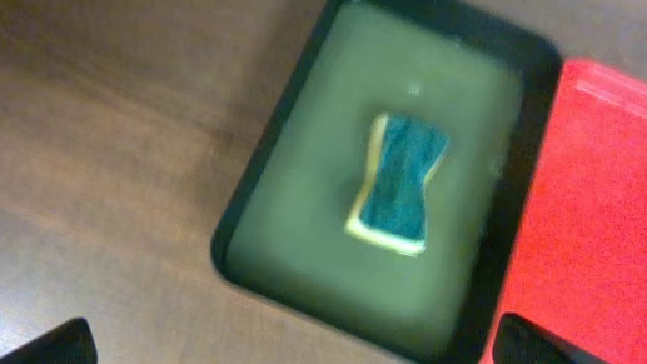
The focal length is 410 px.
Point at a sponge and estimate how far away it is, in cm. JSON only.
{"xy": [409, 143], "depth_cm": 29.1}
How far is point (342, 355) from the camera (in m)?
0.28
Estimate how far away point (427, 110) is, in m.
0.33
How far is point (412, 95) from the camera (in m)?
0.33
